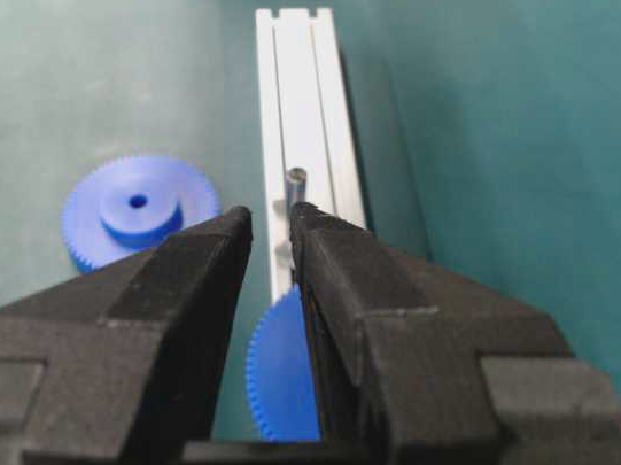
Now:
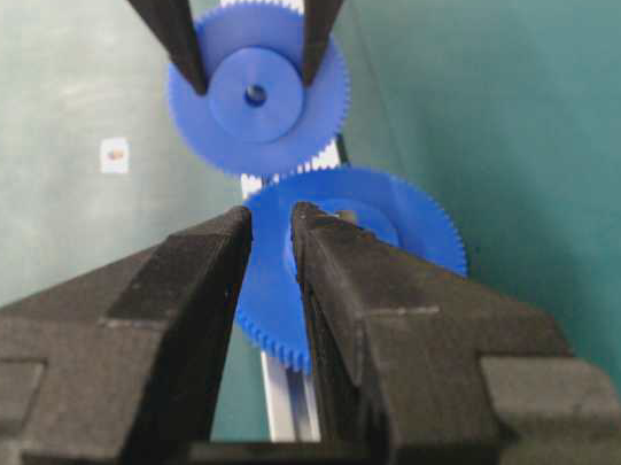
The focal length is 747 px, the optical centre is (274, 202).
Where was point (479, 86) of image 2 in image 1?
[512, 177]
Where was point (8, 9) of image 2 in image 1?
[45, 58]
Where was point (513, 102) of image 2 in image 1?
[546, 197]
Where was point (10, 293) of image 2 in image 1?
hidden
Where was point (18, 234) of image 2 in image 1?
hidden
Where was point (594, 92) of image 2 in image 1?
out of view
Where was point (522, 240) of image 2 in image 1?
hidden
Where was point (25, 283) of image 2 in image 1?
hidden
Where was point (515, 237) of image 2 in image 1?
hidden
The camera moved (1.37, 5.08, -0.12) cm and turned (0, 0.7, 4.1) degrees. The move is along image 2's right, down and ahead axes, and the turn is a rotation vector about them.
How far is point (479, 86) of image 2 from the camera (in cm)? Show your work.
Match in image 1: (512, 177)
Lens distortion: small
With the camera's turn undone = (512, 177) rotated by (0, -0.7, -4.1) degrees = (500, 161)
Disparity in y = 161 - 86 = 75 px
Pixels from centre = 161 - 202 = -41 px
Depth = (focal length * move down - pixels from centre * move ahead) / disparity = (747 * 5.08 - (-41) * (-0.12)) / 75 = (3794.76 - 4.92) / 75 = 3789.84 / 75 = 50.5 cm
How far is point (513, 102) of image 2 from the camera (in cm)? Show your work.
Match in image 1: (546, 197)
Lens distortion: small
With the camera's turn undone = (546, 197) rotated by (0, -0.7, -4.1) degrees = (535, 178)
Disparity in y = 178 - 102 = 76 px
Pixels from centre = 178 - 202 = -24 px
Depth = (focal length * move down - pixels from centre * move ahead) / disparity = (747 * 5.08 - (-24) * (-0.12)) / 76 = (3794.76 - 2.88) / 76 = 3791.88 / 76 = 49.9 cm
